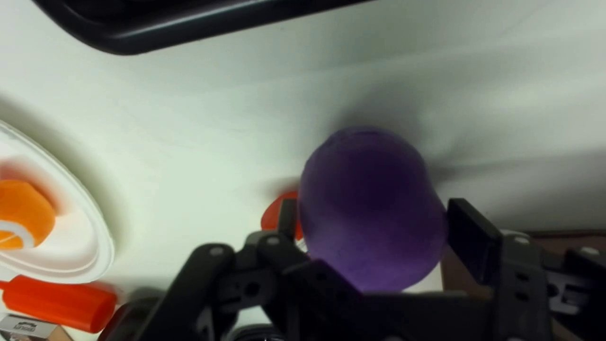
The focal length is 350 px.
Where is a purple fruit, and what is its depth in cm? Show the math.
Position in the image: (371, 203)
Edges: (304, 239), (431, 183)
Size in the image = √((431 − 304)² + (239 − 183)²) = 139 px
True size ≈ 6.1 cm
Depth = focal length × true size ÷ size in the image = 350 × 6.1 ÷ 139 = 15.4 cm
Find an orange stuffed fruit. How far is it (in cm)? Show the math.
Position in the image: (23, 213)
Edges: (28, 182), (28, 247)
Size in the image = 247 − 182 = 65 px
True size ≈ 4.7 cm
Depth = focal length × true size ÷ size in the image = 350 × 4.7 ÷ 65 = 25.3 cm
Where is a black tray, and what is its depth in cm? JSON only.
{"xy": [189, 31], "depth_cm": 13.9}
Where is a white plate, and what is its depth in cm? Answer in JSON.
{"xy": [104, 241], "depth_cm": 27.2}
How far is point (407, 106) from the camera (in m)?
0.169
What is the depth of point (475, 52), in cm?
15.0
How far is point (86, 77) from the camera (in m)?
0.196
